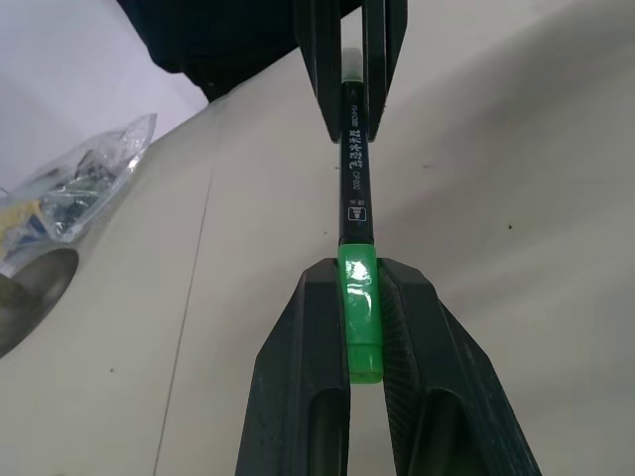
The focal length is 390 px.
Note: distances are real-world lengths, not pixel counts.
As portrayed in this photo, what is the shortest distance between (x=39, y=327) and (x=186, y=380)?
288mm

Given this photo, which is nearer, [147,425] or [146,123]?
[147,425]

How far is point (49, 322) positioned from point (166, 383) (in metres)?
0.26

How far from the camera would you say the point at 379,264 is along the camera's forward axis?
0.311ft

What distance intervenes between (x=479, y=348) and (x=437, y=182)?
19.6 centimetres

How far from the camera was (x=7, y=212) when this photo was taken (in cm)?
54.8

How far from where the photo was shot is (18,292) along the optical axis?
0.48m

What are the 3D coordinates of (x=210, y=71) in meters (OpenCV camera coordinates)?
(-0.179, -0.284, 0.650)

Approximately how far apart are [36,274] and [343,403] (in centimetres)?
57.4

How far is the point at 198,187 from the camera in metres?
0.45

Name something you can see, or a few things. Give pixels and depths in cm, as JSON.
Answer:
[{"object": "bright green cap", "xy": [357, 311], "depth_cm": 8.6}]

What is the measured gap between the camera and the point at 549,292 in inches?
6.78

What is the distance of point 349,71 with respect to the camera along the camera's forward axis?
13.8cm

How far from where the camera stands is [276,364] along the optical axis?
0.07m

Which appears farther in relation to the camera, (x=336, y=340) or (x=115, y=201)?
(x=115, y=201)

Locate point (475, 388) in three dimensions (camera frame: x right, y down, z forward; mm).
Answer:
(25, 23, 61)

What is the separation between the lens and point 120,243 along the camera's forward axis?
0.47 m

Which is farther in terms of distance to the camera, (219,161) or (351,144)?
(219,161)
